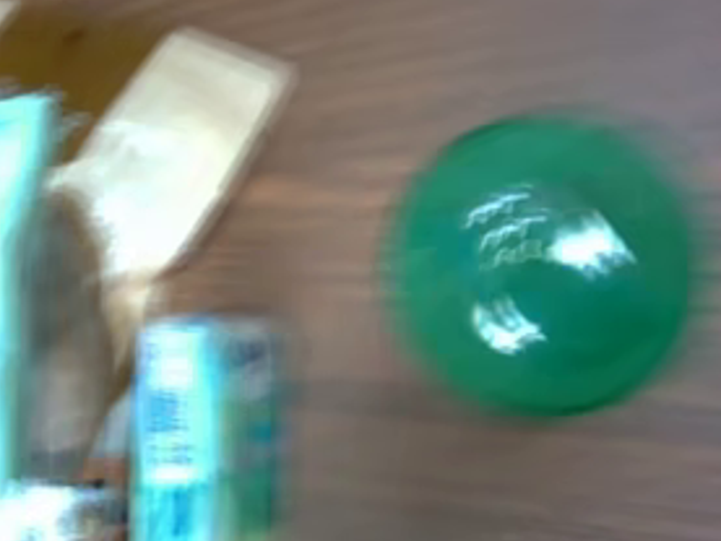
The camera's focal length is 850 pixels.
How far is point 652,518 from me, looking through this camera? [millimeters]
262

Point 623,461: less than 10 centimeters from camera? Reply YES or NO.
NO

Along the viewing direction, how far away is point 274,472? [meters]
0.278

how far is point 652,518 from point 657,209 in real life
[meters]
0.116

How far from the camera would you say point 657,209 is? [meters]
0.185

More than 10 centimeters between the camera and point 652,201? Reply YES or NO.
YES

